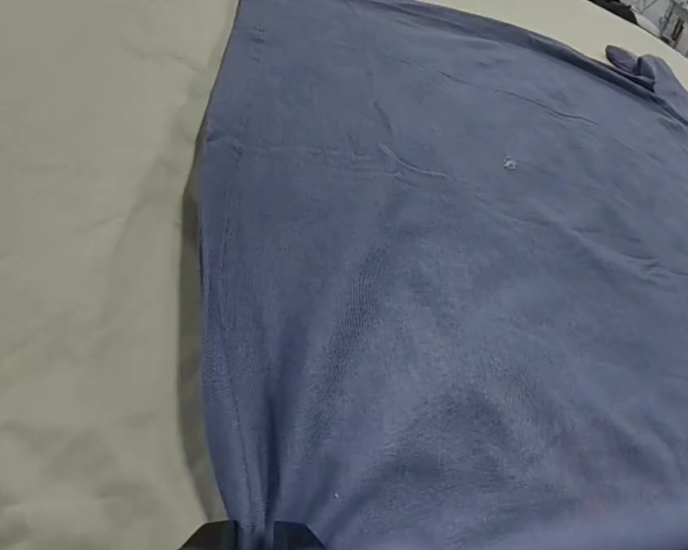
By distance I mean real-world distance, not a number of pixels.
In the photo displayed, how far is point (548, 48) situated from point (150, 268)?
1.529 feet

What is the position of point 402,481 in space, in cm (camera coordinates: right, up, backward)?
(2.2, -6.9, -14.6)

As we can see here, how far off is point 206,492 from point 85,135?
171 mm

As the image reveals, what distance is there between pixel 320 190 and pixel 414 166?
0.056m

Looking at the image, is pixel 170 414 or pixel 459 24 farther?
pixel 459 24

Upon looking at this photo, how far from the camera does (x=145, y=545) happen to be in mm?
103

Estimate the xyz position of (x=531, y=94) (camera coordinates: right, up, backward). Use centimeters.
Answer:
(15.6, 14.7, -34.7)

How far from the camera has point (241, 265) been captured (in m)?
0.167

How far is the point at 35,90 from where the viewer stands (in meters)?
0.207

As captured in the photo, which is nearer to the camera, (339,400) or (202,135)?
(339,400)

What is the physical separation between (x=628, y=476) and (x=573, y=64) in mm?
425

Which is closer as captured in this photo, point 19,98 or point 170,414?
point 170,414

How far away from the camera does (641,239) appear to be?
0.856 feet

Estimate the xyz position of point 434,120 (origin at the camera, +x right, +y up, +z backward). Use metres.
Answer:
(0.056, 0.093, -0.269)

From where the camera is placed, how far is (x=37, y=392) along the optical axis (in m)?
0.114

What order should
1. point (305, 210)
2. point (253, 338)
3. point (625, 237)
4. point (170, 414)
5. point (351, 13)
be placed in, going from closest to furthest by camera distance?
point (170, 414) → point (253, 338) → point (305, 210) → point (625, 237) → point (351, 13)

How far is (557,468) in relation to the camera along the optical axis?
0.166 metres

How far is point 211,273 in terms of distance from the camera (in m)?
0.160

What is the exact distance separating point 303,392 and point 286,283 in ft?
0.132

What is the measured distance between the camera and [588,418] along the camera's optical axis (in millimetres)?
183

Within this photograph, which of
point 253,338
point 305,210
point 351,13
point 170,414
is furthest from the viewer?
point 351,13

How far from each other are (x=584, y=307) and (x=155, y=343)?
0.189 m

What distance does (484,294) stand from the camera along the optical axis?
19.2 cm
